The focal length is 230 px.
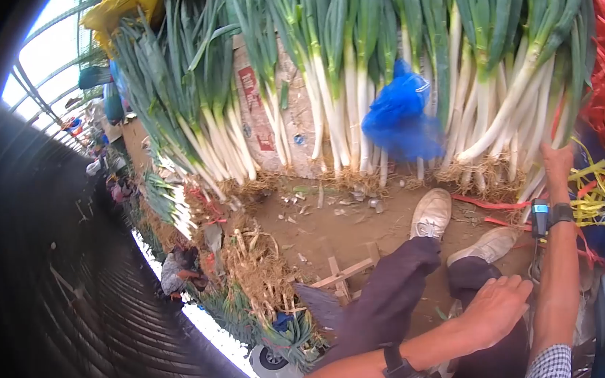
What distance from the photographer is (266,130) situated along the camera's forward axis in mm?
798

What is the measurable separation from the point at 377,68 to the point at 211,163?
706 millimetres

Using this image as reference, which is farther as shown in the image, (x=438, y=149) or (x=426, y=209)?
(x=426, y=209)

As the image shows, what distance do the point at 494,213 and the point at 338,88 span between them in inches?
20.69

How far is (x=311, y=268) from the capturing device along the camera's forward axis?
44.63 inches

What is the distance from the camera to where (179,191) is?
1.636 meters

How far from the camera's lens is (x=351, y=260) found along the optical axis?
3.017ft

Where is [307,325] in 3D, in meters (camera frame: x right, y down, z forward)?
(0.011, 0.934, 1.343)

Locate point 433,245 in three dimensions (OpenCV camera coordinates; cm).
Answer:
(33.8, 14.5, 49.9)

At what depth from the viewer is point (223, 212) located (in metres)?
1.490

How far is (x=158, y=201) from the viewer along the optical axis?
1.843 meters

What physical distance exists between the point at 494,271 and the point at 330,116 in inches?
22.45

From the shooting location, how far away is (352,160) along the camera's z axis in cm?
58.7

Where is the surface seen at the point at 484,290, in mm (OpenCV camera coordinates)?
(255, 144, 217)

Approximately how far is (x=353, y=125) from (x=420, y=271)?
376 millimetres

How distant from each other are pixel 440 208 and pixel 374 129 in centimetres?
27.6

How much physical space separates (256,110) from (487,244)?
872 millimetres

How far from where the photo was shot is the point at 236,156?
0.868 metres

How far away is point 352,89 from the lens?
1.557 feet
